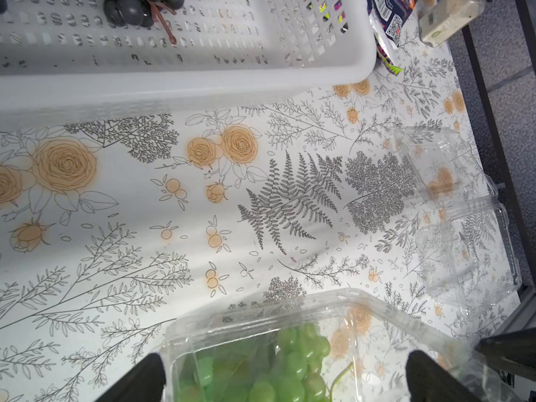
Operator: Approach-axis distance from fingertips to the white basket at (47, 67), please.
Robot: 0.161 meters
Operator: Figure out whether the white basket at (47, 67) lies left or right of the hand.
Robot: left
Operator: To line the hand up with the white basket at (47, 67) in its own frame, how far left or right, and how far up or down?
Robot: left: 0.183 meters, up: 0.100 meters
